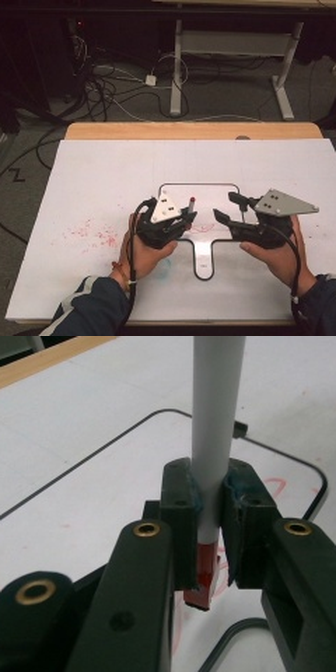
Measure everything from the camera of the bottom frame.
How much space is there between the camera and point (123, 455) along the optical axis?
0.785 feet

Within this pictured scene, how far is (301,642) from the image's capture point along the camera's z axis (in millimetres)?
58

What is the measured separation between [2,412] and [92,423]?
0.095 meters

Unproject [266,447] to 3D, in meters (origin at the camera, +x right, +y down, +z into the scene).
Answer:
(0.078, -0.045, 0.233)

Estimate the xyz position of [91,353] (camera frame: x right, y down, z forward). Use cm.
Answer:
(-9.4, -18.7, 38.3)

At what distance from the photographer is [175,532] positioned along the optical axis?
0.080m

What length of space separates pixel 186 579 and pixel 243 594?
0.085m

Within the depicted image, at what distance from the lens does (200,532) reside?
0.103 metres

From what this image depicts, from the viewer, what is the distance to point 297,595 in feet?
0.196

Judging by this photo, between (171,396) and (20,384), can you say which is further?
(20,384)

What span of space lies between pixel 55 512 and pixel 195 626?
11.7 centimetres

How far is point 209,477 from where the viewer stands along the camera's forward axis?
92 mm

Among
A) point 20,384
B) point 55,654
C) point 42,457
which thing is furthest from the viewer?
point 20,384

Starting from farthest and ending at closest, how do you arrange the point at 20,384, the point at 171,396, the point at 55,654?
the point at 20,384, the point at 171,396, the point at 55,654

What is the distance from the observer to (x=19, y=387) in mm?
332

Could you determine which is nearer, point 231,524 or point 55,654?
point 55,654

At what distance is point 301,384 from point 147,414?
16.5cm

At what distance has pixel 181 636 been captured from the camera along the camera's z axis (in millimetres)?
146

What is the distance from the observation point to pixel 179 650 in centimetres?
14.2

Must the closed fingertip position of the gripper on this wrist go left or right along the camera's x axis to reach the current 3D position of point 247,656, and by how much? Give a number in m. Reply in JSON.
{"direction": "right", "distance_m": 0.025}

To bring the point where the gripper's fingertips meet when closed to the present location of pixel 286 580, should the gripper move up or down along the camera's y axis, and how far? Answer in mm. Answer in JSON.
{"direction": "down", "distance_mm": 21}

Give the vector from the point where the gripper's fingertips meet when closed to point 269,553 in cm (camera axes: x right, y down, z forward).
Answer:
(1.4, 1.7, -3.0)

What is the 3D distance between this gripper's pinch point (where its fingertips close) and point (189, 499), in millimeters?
26

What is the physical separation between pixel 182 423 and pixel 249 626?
0.176 metres

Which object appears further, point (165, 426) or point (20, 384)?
point (20, 384)

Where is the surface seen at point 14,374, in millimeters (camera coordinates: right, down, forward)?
(-191, -162, 392)

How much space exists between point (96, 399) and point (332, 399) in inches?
9.13
